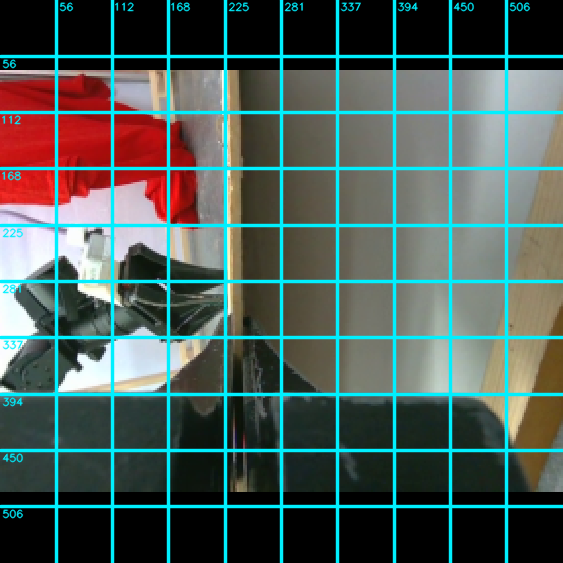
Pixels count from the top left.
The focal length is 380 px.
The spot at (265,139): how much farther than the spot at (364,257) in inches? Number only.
4.3
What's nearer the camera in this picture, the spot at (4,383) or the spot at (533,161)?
spot at (533,161)
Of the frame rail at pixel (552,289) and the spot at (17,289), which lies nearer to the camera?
frame rail at pixel (552,289)
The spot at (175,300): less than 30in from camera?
Yes.
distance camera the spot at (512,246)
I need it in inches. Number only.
5.5
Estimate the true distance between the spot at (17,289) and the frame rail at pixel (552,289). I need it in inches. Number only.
18.6
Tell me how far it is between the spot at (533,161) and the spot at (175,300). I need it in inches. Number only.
13.7
